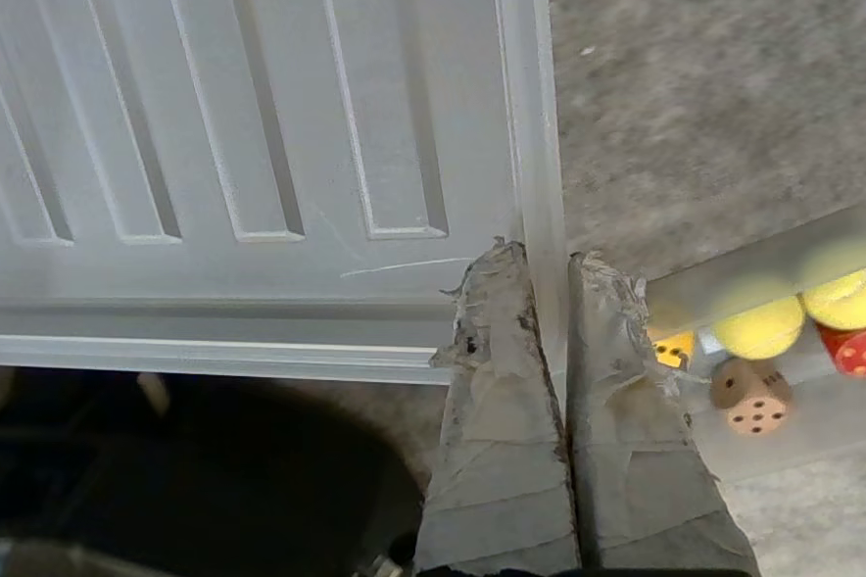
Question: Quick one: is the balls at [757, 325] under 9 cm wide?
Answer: yes

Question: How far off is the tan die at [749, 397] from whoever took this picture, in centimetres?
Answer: approx. 51.6 cm

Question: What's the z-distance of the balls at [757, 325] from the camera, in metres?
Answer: approx. 0.459 m

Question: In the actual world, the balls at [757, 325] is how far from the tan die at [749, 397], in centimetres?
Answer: approx. 8.4 cm

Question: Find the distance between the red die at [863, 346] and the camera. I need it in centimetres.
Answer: approx. 47.3 cm

